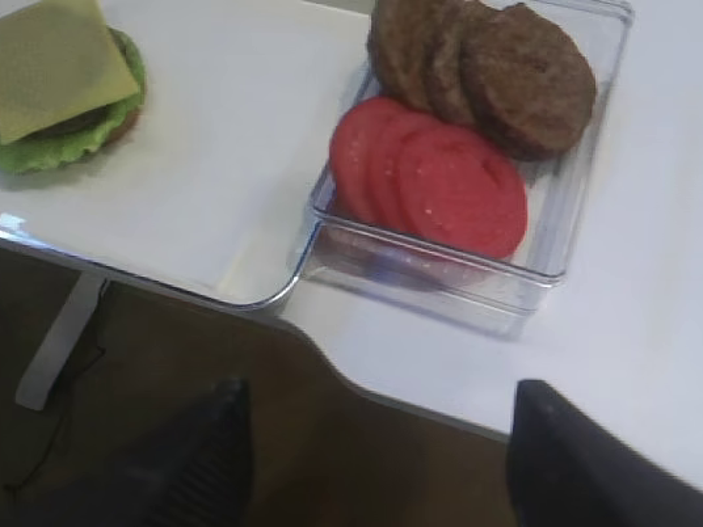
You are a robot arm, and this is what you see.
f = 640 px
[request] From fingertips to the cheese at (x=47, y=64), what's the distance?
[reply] Straight-line range from the fingertips to the cheese at (x=47, y=64): 364 mm.
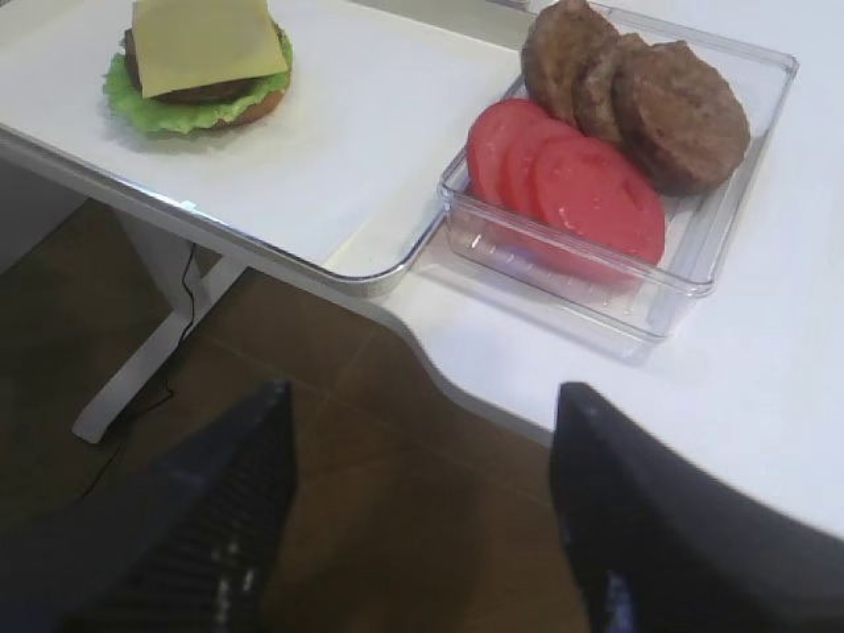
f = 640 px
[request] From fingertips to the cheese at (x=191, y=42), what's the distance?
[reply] Straight-line range from the fingertips to the cheese at (x=191, y=42): 347 mm.
